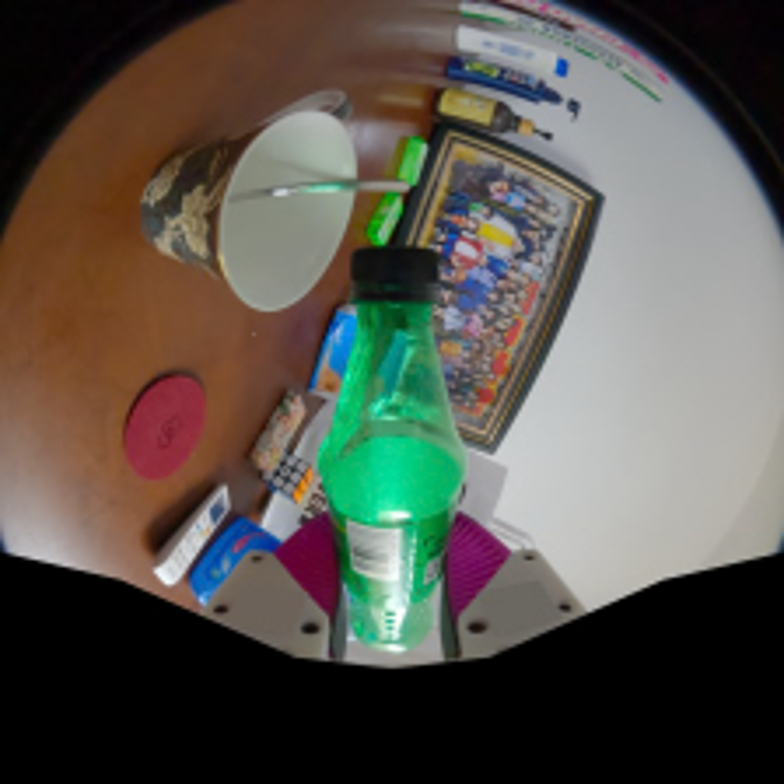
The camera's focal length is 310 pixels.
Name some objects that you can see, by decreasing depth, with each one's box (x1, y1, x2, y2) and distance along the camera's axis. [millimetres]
framed group photo: [396, 122, 602, 452]; 477 mm
blue packet: [308, 304, 357, 392]; 419 mm
green highlighter: [368, 136, 427, 245]; 383 mm
blue packet: [189, 518, 280, 606]; 331 mm
red round coaster: [126, 374, 206, 480]; 184 mm
floral mug: [140, 91, 350, 276]; 81 mm

